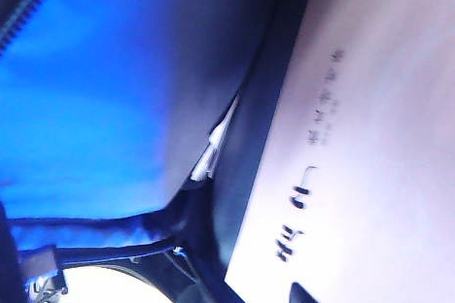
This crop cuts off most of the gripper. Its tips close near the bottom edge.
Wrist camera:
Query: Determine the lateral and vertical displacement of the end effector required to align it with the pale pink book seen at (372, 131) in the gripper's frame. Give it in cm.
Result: Right 9.7 centimetres, down 2.3 centimetres
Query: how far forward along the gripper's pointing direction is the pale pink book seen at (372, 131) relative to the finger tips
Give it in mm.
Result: 101 millimetres
